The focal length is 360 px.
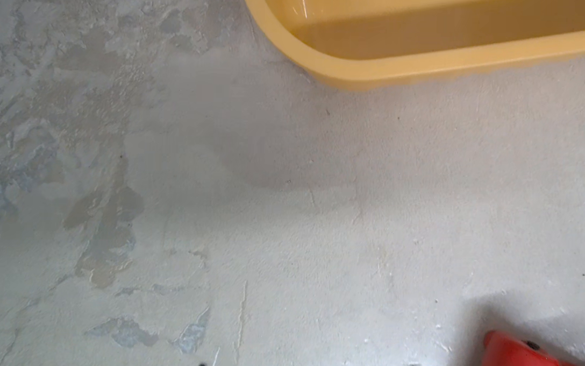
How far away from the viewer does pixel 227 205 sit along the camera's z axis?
0.225 m

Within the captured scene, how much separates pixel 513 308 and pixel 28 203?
295 mm

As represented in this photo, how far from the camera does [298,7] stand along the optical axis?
22.2 cm

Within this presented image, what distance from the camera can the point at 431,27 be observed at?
0.208 meters

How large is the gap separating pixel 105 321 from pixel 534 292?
253 mm

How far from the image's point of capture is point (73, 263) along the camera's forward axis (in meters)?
0.238

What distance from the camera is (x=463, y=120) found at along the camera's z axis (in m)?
0.205

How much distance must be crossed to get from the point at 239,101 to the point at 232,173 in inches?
1.59

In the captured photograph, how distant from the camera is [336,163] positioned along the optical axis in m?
0.216

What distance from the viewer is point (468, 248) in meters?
0.199

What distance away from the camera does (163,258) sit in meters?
0.229

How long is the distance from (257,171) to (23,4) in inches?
6.88

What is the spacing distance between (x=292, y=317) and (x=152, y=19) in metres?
0.190

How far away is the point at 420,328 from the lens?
201 millimetres

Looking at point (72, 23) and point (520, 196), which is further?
point (72, 23)

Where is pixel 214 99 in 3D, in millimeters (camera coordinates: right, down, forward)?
(-45, -47, 231)

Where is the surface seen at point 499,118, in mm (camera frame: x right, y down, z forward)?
(125, -37, 201)

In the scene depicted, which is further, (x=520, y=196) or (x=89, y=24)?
(x=89, y=24)

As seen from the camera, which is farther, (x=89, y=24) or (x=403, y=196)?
(x=89, y=24)

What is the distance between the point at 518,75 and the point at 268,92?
15.3 cm

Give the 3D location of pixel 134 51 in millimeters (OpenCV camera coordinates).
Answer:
(-93, -75, 242)
